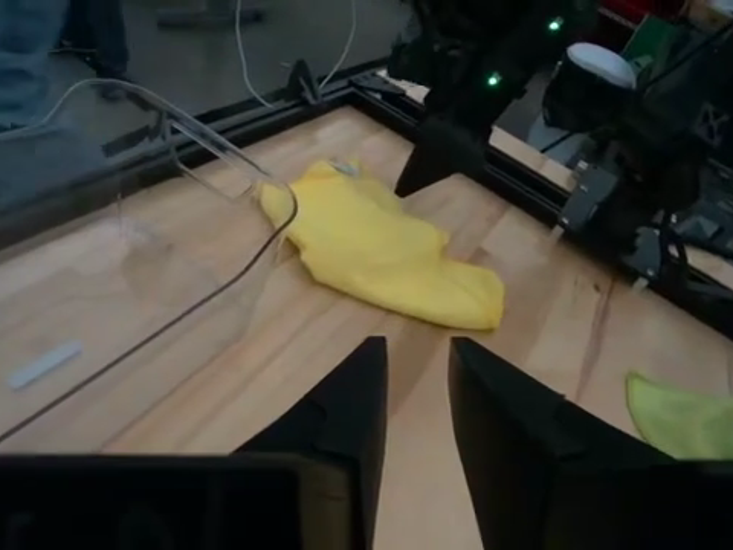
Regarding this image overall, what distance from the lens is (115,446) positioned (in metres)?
0.271

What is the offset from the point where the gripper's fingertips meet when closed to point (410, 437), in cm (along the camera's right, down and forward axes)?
(1.6, 8.9, 22.1)

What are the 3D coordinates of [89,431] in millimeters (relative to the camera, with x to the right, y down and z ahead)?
(-152, 86, 273)

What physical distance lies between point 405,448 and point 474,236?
0.269m

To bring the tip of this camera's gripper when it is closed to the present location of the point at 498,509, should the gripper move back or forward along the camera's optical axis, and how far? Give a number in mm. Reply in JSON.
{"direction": "back", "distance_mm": 31}

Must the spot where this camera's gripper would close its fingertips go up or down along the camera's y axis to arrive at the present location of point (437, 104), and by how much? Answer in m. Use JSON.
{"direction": "up", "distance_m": 0.165}

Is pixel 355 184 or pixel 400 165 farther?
pixel 400 165

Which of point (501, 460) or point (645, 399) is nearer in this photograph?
point (501, 460)

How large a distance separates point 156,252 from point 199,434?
0.499 feet

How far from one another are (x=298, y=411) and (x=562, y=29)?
40.6 cm

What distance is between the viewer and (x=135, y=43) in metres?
2.377

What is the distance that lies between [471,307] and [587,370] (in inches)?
4.83

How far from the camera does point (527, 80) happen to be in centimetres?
40.0

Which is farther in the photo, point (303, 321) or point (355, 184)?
point (355, 184)

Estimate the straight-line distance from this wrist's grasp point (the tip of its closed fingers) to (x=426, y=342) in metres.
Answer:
0.291

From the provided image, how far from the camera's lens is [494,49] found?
39.2 centimetres

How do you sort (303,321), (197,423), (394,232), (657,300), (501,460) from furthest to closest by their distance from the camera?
(657,300)
(394,232)
(303,321)
(197,423)
(501,460)

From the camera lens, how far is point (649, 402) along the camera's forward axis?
414mm

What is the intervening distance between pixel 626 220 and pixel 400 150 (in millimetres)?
272

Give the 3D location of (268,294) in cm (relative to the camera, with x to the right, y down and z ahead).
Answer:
(-7.5, 1.5, 38.1)

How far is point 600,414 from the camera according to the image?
0.398 metres

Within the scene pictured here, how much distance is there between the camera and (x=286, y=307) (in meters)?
0.377

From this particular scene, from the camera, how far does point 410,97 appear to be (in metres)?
0.681

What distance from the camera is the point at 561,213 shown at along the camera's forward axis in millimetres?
567

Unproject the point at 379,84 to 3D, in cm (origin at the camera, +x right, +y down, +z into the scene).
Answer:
(1.8, -25.7, 67.1)

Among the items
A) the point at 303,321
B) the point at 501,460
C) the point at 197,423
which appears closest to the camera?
the point at 501,460

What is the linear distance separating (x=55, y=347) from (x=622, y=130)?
51.1 centimetres
